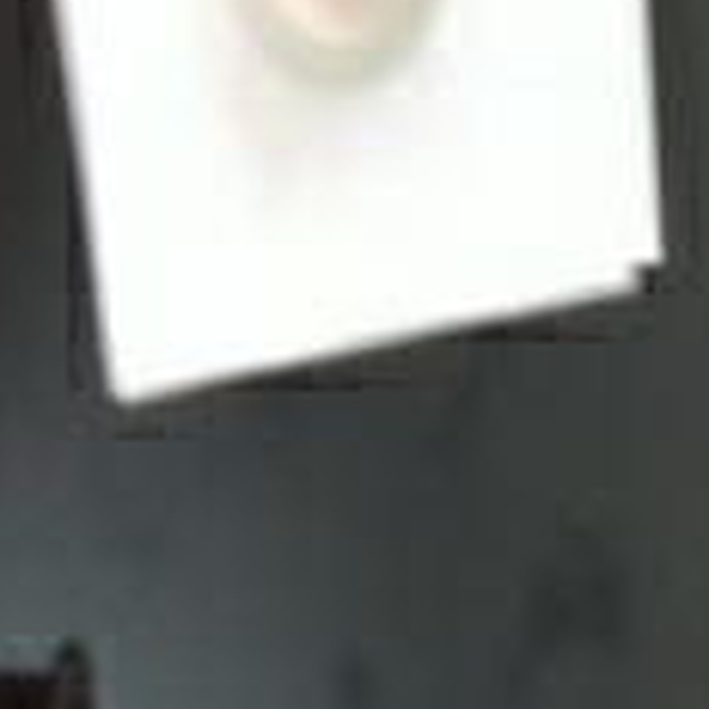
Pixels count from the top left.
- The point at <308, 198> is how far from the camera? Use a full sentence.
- The point at <308, 198> is at a depth of 17 cm.
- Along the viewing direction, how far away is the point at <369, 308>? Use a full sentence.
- The distance between the camera and the point at <369, 308> comes out to 17 cm.
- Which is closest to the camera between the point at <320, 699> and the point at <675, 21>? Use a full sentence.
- Between the point at <320, 699> and the point at <675, 21>, the lens is nearest to the point at <675, 21>.
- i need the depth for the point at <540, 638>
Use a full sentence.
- The distance from the camera to the point at <540, 638> is 18 cm.
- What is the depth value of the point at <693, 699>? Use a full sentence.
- The point at <693, 699> lies at roughly 18 cm from the camera.
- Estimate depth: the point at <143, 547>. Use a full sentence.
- The point at <143, 547> lies at roughly 18 cm from the camera.
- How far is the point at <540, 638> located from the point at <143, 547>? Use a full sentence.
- As the crow flies, the point at <540, 638> to the point at <143, 547> is 7 cm.
